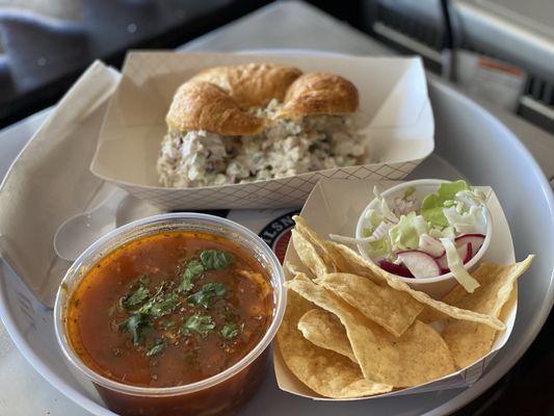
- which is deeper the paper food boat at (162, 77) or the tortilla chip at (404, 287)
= paper food boat
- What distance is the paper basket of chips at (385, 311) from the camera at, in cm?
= 54.3
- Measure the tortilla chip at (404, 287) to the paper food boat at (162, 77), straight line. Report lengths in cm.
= 24.9
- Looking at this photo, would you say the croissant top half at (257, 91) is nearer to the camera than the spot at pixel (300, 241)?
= no
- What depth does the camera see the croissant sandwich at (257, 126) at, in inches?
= 24.8
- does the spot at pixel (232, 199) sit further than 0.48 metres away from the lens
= yes
